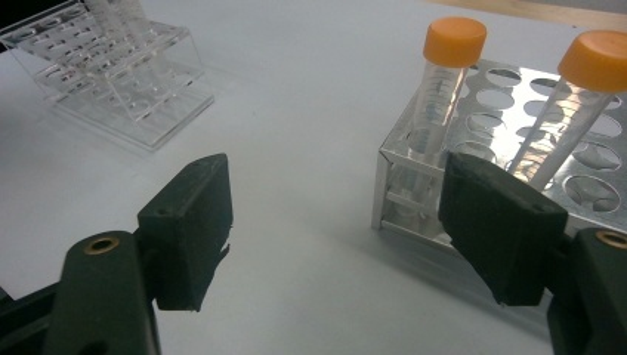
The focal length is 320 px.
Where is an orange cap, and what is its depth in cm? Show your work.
Location: (456, 33)
Edges: (428, 35), (481, 48)
Span in pixels = sqrt((481 - 428)^2 + (48 - 35)^2) = 55 px
Actual span ≈ 1.9 cm
Depth = focal length * actual span / span in pixels = 320 * 1.9 / 55 = 11.1 cm
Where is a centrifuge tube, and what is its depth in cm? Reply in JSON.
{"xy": [593, 65], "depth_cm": 9.7}
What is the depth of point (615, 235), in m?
0.065
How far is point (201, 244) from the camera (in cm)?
7.7
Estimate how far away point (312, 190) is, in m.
0.236
